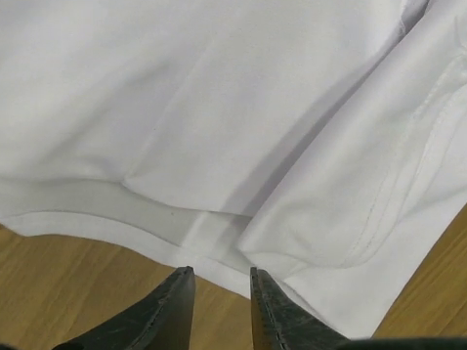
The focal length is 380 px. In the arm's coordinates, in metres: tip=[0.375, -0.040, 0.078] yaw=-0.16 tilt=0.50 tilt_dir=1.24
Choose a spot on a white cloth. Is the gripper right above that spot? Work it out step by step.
White cloth: at (306, 137)
Where the gripper would land: (214, 217)
Gap right in the picture ≈ 0.048 m
Gap up in the picture ≈ 0.042 m
Picture right, in the arm's axes = (cos(yaw), sin(yaw)) = (cos(-0.16), sin(-0.16)) = (0.987, -0.159)
Picture up, in the arm's axes = (-sin(yaw), cos(yaw)) = (0.159, 0.987)
Move = gap right · picture right + gap up · picture up = 0.048 · (0.987, -0.159) + 0.042 · (0.159, 0.987) = (0.054, 0.034) m
Target = tip + move = (0.375, -0.040) + (0.054, 0.034) = (0.429, -0.006) m
Distance to move = √(0.054² + 0.034²) = 0.064 m
Lined up (within 0.02 m)? 0.064 ≥ 0.02, so no
